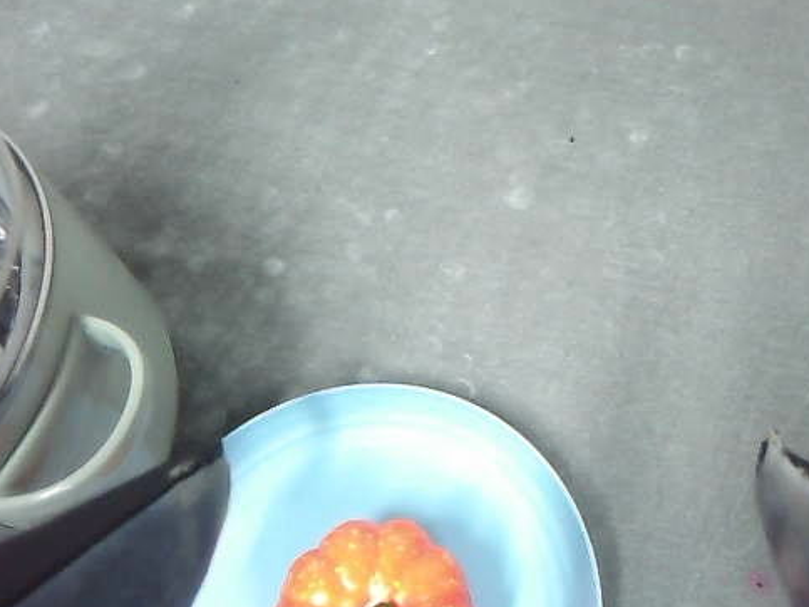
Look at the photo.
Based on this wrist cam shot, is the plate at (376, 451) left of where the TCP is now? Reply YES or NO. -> YES
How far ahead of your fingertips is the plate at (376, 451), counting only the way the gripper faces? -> roughly 0.196 m
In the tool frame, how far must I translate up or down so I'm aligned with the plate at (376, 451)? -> down: 0.118 m
